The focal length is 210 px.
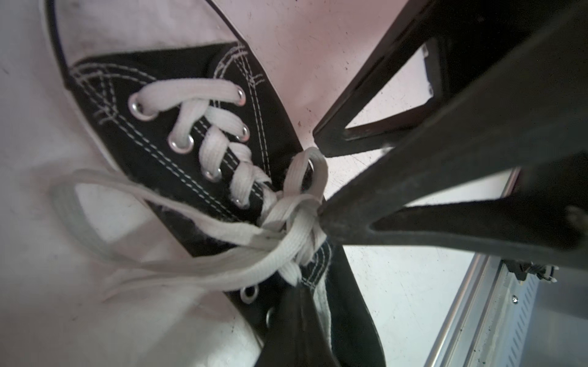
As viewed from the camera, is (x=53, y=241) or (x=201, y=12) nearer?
(x=53, y=241)

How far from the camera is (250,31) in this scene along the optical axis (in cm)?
13.7

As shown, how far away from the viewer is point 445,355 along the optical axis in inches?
7.43

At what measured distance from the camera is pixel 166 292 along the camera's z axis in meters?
0.101

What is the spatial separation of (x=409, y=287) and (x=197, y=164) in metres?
0.193

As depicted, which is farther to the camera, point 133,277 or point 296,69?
point 296,69

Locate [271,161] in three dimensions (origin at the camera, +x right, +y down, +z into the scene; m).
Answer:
(-0.013, -0.010, 0.112)

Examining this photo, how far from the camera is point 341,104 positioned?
9.9 centimetres

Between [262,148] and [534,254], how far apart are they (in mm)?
108

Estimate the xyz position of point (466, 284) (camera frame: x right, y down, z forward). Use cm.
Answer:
(18.4, 10.5, 22.0)

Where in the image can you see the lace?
[296,222]

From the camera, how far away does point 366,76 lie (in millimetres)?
91

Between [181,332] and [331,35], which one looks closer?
[181,332]

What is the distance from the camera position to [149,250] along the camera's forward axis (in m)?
0.100

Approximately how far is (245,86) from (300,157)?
45mm

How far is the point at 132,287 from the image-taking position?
9.5cm

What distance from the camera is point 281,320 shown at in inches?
2.80

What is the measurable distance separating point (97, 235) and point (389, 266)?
0.190 meters
